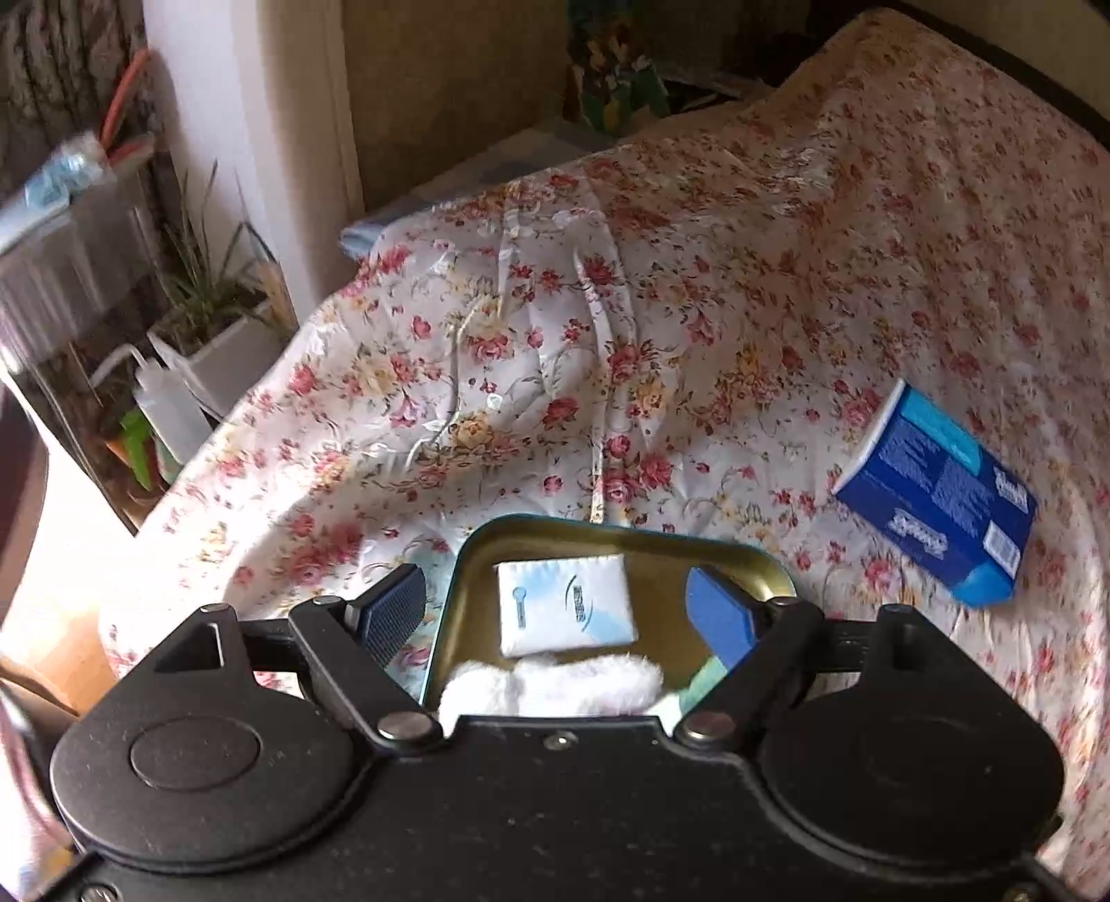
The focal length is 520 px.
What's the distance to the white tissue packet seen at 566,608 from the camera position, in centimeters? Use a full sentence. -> Seen from the camera, the white tissue packet seen at 566,608 lies at a depth of 27.2 centimeters.
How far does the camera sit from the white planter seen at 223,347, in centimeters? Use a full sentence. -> In camera coordinates, the white planter seen at 223,347 has a depth of 43.8 centimeters.
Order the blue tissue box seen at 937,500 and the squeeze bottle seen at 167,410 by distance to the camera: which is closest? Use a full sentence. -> Checking the blue tissue box seen at 937,500 against the squeeze bottle seen at 167,410, the one with less depth is the blue tissue box.
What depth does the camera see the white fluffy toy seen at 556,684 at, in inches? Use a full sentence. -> The distance between the lens and the white fluffy toy seen at 556,684 is 9.0 inches.
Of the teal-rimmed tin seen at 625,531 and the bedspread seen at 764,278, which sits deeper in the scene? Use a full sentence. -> Of the two, the teal-rimmed tin seen at 625,531 and the bedspread seen at 764,278, the farther is the bedspread.
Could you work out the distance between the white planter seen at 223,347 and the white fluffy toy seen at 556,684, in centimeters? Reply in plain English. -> Straight-line distance, the white planter seen at 223,347 to the white fluffy toy seen at 556,684: 45.5 centimeters.
